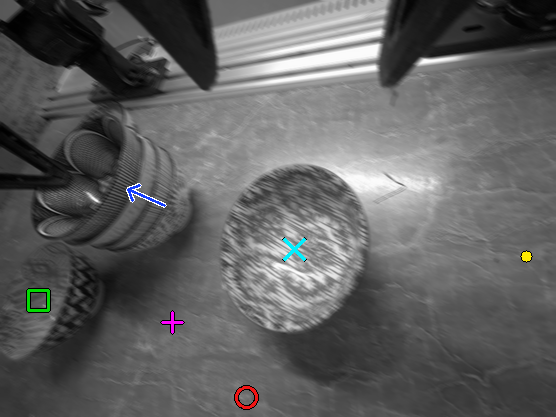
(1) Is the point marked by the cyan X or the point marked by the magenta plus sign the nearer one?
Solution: point marked by the cyan X
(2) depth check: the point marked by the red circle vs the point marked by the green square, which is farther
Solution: point marked by the green square
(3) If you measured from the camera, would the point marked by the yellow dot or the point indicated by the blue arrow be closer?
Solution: point marked by the yellow dot
